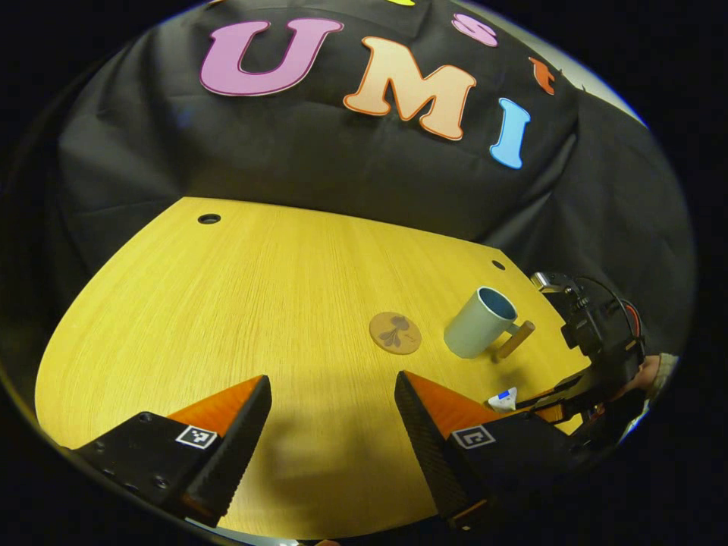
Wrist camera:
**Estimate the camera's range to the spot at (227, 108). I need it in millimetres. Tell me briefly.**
The spot at (227, 108) has a depth from the camera of 366 mm.

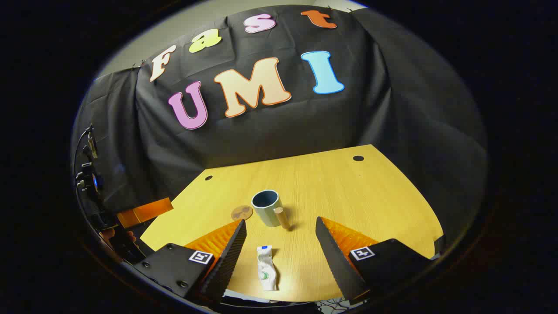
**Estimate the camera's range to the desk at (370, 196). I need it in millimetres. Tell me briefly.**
The desk at (370, 196) has a depth from the camera of 349 mm.

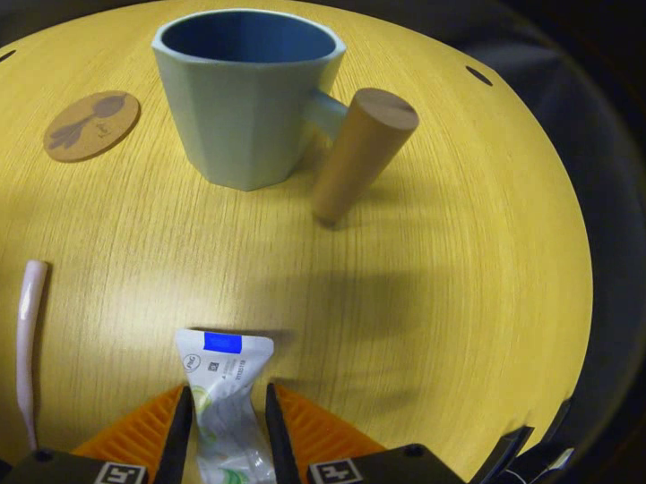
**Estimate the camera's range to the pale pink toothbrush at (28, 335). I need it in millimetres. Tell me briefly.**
The pale pink toothbrush at (28, 335) has a depth from the camera of 89 mm.

